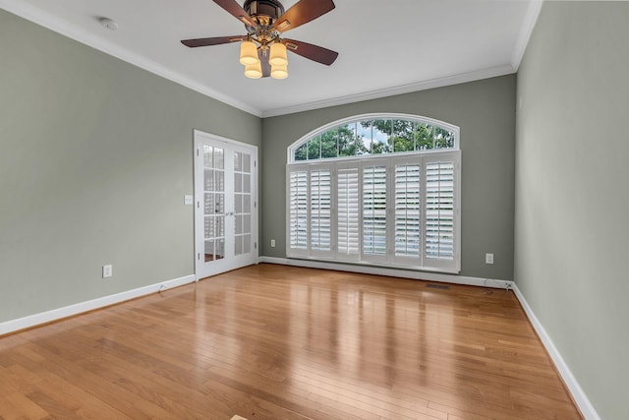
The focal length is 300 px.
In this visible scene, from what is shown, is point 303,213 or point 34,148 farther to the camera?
point 303,213

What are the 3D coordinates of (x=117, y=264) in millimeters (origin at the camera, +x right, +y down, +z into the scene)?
(-2211, 606, 3371)

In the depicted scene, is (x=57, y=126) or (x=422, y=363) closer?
(x=422, y=363)

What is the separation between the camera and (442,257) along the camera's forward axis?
4145mm

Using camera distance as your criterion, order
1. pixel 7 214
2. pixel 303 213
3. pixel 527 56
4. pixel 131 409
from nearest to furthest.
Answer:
pixel 131 409
pixel 7 214
pixel 527 56
pixel 303 213

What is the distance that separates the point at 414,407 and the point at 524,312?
210 cm

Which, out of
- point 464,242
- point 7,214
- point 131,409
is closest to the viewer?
point 131,409

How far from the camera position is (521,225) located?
3336 mm

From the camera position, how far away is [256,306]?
3256 mm

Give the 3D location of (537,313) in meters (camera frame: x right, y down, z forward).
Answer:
(1.93, 0.89, 2.60)

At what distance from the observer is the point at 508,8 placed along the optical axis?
263cm

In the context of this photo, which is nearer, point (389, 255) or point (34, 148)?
point (34, 148)

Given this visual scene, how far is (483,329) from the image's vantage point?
8.70 ft

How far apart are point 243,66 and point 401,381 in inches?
148

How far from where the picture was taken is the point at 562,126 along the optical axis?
2012 millimetres

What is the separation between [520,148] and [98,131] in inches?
184

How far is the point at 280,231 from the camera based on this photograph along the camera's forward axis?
217 inches

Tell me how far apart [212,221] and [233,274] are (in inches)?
35.0

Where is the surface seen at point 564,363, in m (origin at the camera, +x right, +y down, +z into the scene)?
(1.57, 0.96, 1.89)

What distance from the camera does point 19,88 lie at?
8.57 ft

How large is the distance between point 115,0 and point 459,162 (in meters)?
4.10

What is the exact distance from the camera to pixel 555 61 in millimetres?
2137

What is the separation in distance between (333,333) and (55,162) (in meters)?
3.03
